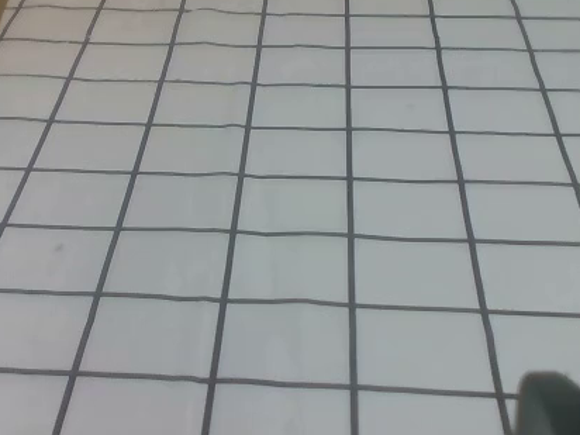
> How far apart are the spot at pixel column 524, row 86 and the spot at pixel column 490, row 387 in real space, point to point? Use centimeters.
The spot at pixel column 490, row 387 lies at a distance from the spot at pixel column 524, row 86 of about 20.0 cm.
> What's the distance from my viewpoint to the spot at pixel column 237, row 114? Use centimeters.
The camera is separated from the spot at pixel column 237, row 114 by 41.4 cm.
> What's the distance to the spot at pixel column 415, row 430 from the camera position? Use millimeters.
The distance between the lens and the spot at pixel column 415, row 430 is 270 mm.
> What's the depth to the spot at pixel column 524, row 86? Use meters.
Along the camera's viewing axis, the spot at pixel column 524, row 86 is 0.435 m out.
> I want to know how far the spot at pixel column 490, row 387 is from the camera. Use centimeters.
From the viewpoint of this photo, the spot at pixel column 490, row 387 is 28.4 cm away.
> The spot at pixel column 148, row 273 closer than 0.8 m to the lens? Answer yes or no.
yes
